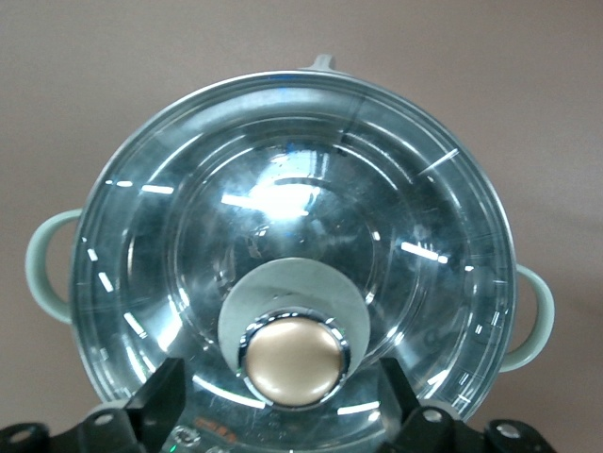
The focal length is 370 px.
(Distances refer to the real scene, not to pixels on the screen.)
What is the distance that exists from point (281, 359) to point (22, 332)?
0.325 metres

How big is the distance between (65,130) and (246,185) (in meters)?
0.207

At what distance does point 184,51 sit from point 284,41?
0.274ft

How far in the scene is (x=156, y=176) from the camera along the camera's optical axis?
0.193 meters

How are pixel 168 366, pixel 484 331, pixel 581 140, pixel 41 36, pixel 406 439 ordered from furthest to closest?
pixel 581 140, pixel 41 36, pixel 484 331, pixel 168 366, pixel 406 439

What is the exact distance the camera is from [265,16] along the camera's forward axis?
11.77 inches

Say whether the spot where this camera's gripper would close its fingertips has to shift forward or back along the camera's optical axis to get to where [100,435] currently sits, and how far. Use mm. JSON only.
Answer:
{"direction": "back", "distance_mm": 65}

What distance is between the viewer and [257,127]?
195mm

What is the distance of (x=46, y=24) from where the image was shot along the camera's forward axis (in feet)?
0.975

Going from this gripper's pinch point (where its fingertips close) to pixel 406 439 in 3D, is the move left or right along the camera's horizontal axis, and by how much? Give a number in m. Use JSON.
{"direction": "right", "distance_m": 0.037}

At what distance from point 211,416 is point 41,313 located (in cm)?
23.9

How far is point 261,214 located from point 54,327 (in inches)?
10.44

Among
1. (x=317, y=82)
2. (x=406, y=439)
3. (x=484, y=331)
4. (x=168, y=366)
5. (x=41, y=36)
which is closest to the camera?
(x=406, y=439)

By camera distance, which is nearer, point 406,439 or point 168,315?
point 406,439

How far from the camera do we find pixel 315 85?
179 millimetres

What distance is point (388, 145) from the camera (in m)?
0.196

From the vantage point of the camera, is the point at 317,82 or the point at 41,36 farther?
the point at 41,36

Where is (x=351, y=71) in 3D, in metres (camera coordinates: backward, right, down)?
(-0.307, 0.040, -0.134)

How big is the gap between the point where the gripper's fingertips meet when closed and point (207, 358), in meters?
0.071

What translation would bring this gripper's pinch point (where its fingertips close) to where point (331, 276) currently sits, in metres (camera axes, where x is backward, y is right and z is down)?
(-0.007, 0.023, -0.041)

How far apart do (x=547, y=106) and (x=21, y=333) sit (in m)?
0.522

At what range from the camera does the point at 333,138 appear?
200mm

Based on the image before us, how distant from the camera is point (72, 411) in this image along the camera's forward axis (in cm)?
35.5

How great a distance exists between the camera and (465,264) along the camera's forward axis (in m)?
0.207

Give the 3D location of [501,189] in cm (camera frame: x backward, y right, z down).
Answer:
(-32.6, 17.7, -3.7)

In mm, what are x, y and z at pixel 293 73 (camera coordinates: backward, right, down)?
(-176, -5, -76)

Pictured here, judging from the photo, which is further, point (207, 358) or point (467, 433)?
point (207, 358)
